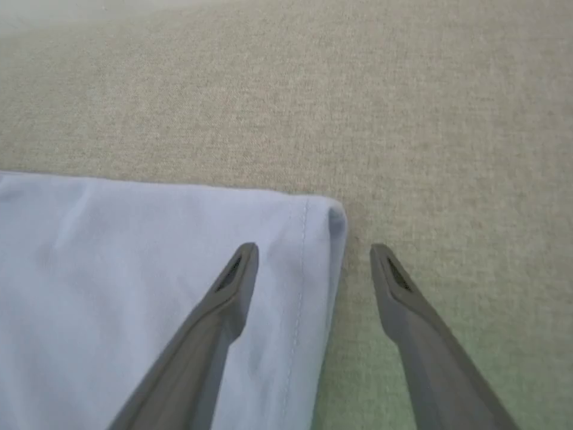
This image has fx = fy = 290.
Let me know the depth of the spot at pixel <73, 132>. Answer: approx. 20.0 centimetres
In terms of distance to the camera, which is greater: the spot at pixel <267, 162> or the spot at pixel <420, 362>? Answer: the spot at pixel <267, 162>
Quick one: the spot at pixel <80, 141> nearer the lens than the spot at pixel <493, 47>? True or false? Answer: false
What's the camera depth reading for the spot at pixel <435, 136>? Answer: approx. 13.8 centimetres
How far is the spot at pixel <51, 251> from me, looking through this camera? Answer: approx. 16.3 centimetres
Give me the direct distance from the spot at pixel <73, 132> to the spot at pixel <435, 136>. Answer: approx. 21.9 centimetres
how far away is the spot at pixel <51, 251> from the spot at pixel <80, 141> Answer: approx. 7.3 centimetres
